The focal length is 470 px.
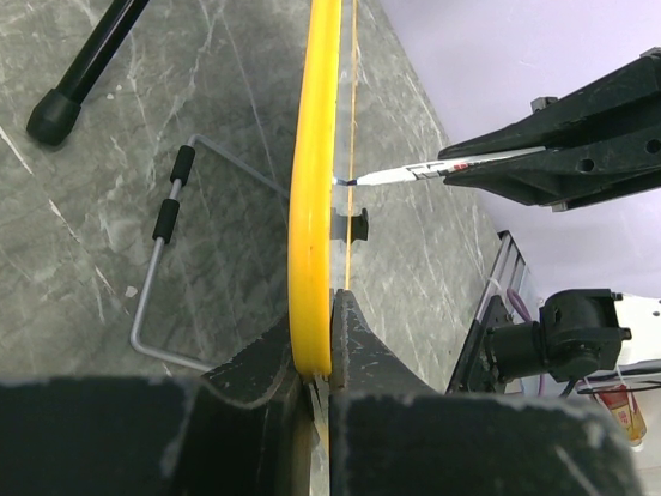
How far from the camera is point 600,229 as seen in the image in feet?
2.400

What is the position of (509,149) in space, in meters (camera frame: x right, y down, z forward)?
(0.110, -0.060, 0.282)

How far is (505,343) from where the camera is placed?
546mm

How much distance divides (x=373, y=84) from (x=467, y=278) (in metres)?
0.276

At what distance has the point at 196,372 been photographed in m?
0.271

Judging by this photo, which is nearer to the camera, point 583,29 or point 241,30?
point 241,30

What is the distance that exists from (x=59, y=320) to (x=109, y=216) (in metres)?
0.063

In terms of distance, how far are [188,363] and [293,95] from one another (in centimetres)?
27.2

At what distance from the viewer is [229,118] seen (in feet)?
1.181

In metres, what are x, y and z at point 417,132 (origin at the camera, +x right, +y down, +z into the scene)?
(0.119, -0.159, 0.638)

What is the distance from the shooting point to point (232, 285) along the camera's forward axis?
12.27 inches

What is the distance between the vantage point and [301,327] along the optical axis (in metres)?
0.083

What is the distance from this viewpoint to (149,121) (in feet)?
0.989

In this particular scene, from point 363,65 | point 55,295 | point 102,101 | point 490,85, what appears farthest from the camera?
point 490,85

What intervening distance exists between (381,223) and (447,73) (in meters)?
0.375

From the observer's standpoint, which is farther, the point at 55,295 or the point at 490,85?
the point at 490,85

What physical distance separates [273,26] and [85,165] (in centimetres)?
26.4

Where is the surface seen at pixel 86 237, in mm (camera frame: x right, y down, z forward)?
(-127, -5, 248)

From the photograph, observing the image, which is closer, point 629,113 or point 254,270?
point 629,113

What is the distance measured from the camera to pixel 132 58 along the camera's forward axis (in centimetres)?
30.8

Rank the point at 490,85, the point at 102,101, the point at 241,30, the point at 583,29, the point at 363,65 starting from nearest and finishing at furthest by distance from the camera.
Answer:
1. the point at 102,101
2. the point at 241,30
3. the point at 363,65
4. the point at 583,29
5. the point at 490,85

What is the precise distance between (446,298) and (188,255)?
1.112 ft

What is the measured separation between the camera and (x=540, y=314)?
1.764ft
